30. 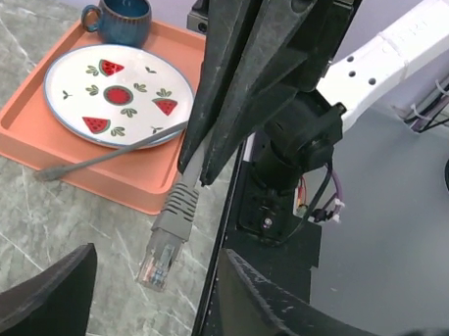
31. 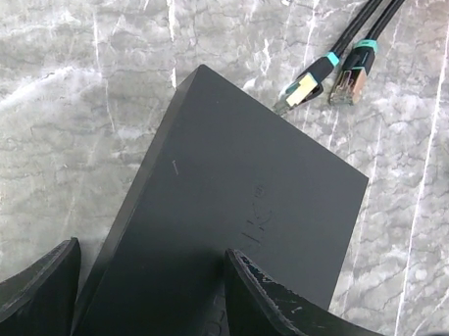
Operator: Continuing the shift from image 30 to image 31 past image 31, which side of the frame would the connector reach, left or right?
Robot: Right
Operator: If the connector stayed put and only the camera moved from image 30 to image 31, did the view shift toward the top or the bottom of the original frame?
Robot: The bottom
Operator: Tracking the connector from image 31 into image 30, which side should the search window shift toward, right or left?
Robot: Left
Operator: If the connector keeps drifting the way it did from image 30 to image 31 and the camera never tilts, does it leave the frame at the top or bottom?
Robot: Top
